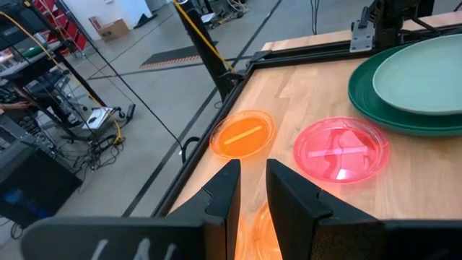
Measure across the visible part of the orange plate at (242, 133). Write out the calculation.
Real size ~ 16.1 cm
Opposite edges: (209, 145), (274, 124)
Size in pixels = sqrt((274 - 209)**2 + (145 - 124)**2) = 68 px
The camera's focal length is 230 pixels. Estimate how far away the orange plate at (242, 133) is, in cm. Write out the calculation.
Depth = focal length * real size / size in pixels = 230 * 16.1 / 68 = 54.5 cm
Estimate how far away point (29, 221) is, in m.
1.965
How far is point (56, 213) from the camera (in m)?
2.118
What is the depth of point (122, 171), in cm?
220.4
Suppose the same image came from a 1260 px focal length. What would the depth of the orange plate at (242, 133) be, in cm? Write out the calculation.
Depth = focal length * real size / size in pixels = 1260 * 16.1 / 68 = 298.3 cm
